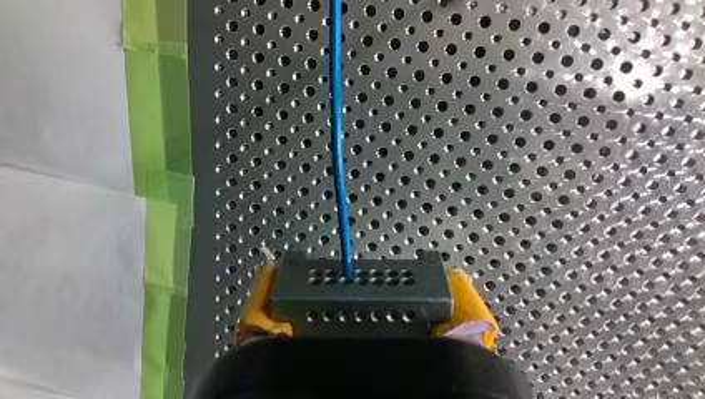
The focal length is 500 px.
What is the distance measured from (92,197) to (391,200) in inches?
10.12

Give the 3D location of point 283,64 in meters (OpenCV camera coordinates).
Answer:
(-0.053, -0.112, 0.377)

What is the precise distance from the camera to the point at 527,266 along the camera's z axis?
0.403 m

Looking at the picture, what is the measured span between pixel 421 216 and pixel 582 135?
0.432ft

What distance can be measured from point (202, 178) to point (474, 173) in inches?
8.64

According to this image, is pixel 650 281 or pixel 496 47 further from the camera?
pixel 650 281

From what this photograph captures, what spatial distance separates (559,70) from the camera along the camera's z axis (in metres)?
0.352

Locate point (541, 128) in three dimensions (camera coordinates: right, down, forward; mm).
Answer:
(137, -62, 368)

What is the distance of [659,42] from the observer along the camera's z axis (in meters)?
0.339

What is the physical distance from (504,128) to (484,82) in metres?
0.038

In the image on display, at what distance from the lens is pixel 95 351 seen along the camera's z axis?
493 mm

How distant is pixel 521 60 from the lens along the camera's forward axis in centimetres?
35.3

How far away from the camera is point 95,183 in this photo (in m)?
0.427

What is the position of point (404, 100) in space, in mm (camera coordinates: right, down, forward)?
(37, -84, 372)

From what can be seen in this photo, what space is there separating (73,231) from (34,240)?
4.6cm

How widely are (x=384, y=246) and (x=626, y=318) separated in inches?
8.04

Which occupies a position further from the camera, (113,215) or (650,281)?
(113,215)

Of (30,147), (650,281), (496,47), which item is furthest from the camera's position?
(30,147)

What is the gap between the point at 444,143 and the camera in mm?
379

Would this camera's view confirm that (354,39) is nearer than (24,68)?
Yes

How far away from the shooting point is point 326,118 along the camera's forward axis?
38.3 cm

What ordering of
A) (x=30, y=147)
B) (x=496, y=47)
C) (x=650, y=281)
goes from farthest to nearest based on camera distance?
(x=30, y=147)
(x=650, y=281)
(x=496, y=47)

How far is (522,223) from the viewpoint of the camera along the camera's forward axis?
0.392 m
